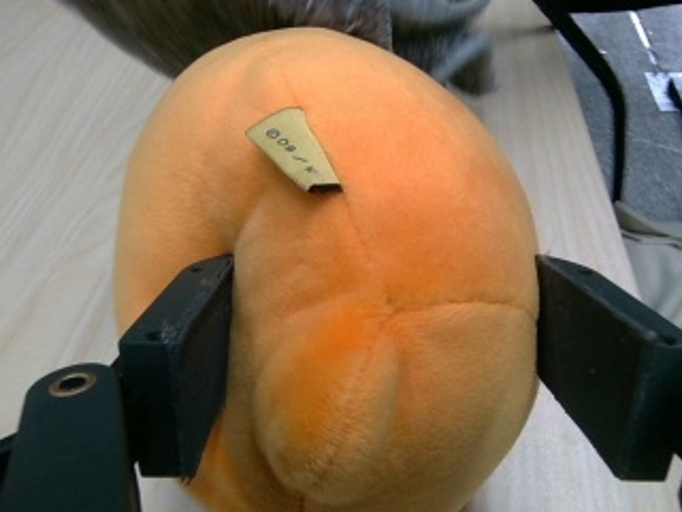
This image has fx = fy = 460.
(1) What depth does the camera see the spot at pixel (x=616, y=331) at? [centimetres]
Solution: That's 6.8 centimetres.
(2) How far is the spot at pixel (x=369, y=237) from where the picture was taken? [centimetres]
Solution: Roughly 7.3 centimetres.
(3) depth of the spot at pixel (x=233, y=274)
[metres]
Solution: Roughly 0.084 metres from the viewpoint.
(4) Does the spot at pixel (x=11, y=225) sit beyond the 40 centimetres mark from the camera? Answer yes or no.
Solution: no
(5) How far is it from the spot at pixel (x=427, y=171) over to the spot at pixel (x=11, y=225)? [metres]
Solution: Approximately 0.254 metres.
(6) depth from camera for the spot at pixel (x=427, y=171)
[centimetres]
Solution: I'd say 7.5 centimetres.
